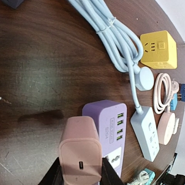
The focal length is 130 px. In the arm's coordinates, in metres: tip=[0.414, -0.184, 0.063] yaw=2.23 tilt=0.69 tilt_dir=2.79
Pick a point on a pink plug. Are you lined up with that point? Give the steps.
Pink plug: at (81, 154)
Where the gripper would land if lowered straight down: (81, 163)
Gap right in the picture ≈ -0.010 m
Gap up in the picture ≈ 0.019 m
Picture right, in the arm's axes = (cos(yaw), sin(yaw)) = (cos(2.23), sin(2.23)) = (-0.612, 0.790)
Picture up, in the arm's axes = (-sin(yaw), cos(yaw)) = (-0.790, -0.612)
Move = gap right * picture right + gap up * picture up = -0.010 * (-0.612, 0.790) + 0.019 * (-0.790, -0.612) = (-0.009, -0.020) m
Target = tip + move = (0.414, -0.184) + (-0.009, -0.020) = (0.405, -0.204) m
Distance to move = sqrt((-0.009)^2 + (-0.020)^2) = 0.022 m
Lined up (within 0.02 m)? 0.022 >= 0.02, so no
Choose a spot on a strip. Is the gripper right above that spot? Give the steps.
Strip: at (110, 131)
Where the gripper would land if lowered straight down: (81, 163)
Gap right in the picture ≈ 0.058 m
Gap up in the picture ≈ 0.008 m
Picture right, in the arm's axes = (cos(yaw), sin(yaw)) = (cos(2.23), sin(2.23)) = (-0.612, 0.790)
Picture up, in the arm's axes = (-sin(yaw), cos(yaw)) = (-0.790, -0.612)
Move = gap right * picture right + gap up * picture up = 0.058 * (-0.612, 0.790) + 0.008 * (-0.790, -0.612) = (-0.042, 0.041) m
Target = tip + move = (0.414, -0.184) + (-0.042, 0.041) = (0.372, -0.143) m
Distance to move = sqrt((-0.042)^2 + 0.041^2) = 0.059 m
Lined up (within 0.02 m)? 0.059 >= 0.02, so no
